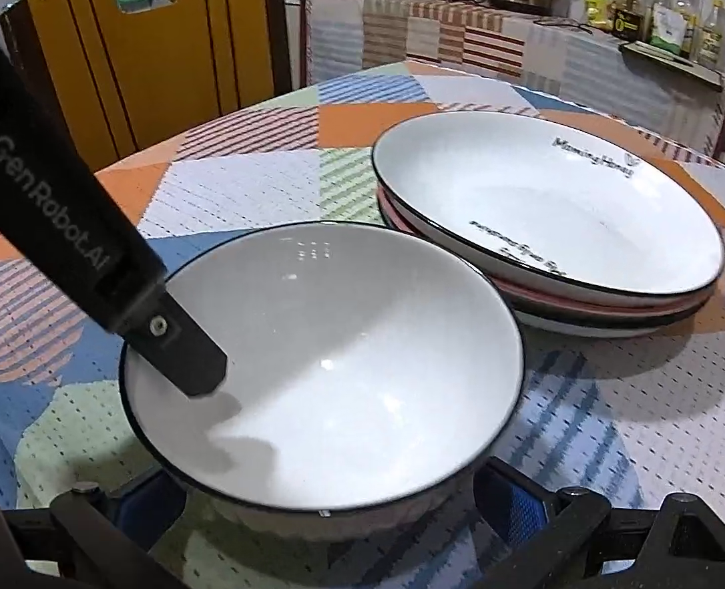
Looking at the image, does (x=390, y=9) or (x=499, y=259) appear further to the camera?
(x=390, y=9)

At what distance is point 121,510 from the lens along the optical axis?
8.8cm

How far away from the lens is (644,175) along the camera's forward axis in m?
0.30

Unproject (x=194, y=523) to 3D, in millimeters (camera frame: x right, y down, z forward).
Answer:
(-57, 77, 150)

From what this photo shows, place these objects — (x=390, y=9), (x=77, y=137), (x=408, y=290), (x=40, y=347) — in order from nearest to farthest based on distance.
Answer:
1. (x=408, y=290)
2. (x=40, y=347)
3. (x=77, y=137)
4. (x=390, y=9)

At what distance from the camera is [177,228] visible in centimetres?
30.7

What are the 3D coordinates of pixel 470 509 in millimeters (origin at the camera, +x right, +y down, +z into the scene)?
(40, 76, 164)

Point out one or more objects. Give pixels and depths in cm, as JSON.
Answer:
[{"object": "yellow chair", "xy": [148, 43], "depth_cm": 57.5}]

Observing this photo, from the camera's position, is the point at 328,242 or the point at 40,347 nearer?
the point at 328,242

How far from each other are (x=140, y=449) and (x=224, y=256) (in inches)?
3.37

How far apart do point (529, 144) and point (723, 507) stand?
0.861 feet

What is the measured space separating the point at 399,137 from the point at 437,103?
0.840ft

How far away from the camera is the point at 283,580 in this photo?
14.1 cm

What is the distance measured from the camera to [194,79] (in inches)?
25.29

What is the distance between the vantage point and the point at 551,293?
0.19m

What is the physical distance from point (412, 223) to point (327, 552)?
0.14 m

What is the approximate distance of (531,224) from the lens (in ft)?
0.88

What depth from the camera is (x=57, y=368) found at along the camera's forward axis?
20.9 cm
